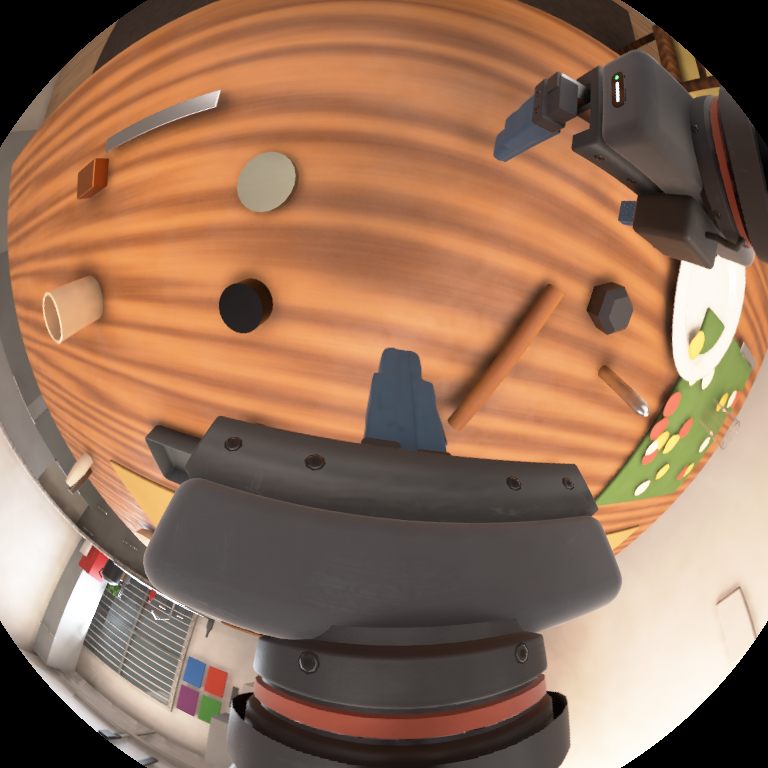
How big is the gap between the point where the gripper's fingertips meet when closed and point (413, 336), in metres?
0.09

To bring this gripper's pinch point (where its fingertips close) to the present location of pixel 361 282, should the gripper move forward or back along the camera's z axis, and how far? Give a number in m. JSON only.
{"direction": "forward", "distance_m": 0.062}

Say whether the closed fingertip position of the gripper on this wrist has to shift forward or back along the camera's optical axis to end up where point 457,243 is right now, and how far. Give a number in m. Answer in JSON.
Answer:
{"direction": "forward", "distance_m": 0.041}

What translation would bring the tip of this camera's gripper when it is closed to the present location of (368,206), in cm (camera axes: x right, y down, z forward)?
(-2.0, -12.8, 2.9)

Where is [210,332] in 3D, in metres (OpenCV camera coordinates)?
(-0.181, -0.054, 0.241)

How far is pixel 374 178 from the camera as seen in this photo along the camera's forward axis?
169mm

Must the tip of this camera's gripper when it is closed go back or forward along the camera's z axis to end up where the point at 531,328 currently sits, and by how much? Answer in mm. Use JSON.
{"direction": "forward", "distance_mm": 53}

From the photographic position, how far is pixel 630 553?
2.319ft

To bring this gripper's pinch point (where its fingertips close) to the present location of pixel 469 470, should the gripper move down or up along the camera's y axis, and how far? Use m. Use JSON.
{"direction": "down", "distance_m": 0.033}

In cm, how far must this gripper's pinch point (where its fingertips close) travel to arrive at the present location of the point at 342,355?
10.9

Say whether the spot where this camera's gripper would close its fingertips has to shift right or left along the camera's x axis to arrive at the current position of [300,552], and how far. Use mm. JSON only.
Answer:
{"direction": "left", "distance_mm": 23}

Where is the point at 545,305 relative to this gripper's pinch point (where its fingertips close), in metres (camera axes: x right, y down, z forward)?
(0.129, -0.056, 0.043)

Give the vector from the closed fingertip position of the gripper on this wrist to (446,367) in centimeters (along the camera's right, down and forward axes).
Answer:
(5.1, -0.5, 9.9)

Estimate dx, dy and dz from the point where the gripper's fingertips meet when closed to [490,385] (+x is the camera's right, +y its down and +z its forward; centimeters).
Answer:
(8.7, 1.2, 7.7)

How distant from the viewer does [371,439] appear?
0.266 feet

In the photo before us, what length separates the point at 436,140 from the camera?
0.486 feet

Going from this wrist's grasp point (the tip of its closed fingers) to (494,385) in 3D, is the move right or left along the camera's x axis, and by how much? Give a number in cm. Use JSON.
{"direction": "right", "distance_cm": 9.1}

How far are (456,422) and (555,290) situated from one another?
151mm
